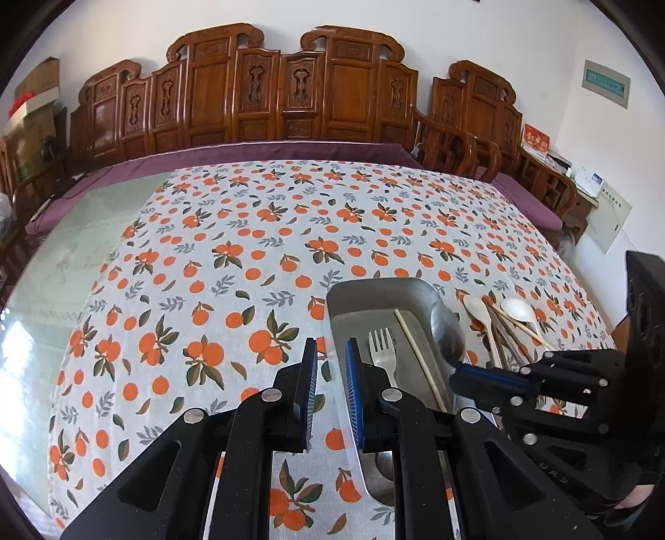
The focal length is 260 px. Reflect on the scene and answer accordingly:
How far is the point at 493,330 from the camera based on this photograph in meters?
0.293

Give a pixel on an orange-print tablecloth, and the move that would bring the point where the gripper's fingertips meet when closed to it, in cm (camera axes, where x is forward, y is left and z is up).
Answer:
[232,266], offset (20.0, 13.6, 5.7)

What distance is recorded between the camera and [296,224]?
16.11 inches

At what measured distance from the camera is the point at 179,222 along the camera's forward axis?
39.2 centimetres

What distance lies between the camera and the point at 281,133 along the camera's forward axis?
108.1 cm

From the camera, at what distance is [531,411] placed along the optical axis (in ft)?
0.305

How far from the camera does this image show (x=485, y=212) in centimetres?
53.9

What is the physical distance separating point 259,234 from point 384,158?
0.846 metres

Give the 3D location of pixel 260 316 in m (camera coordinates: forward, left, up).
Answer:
(0.281, 0.081, -0.038)

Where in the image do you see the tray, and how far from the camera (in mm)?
(373, 287), 269 mm

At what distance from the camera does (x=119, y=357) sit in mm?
212

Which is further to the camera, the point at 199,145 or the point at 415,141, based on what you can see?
the point at 415,141

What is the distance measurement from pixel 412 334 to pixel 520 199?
1139 mm

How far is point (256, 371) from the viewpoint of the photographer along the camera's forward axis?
23.5cm

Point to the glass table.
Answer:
[62,266]

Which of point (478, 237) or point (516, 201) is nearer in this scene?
point (478, 237)

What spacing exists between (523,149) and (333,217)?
1612 mm

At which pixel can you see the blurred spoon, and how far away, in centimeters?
[447,332], 15.2 centimeters

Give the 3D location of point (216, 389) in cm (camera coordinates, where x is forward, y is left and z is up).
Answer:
(21.5, 11.2, -10.4)

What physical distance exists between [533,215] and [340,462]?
4.028 ft

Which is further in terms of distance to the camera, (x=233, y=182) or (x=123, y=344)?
(x=233, y=182)
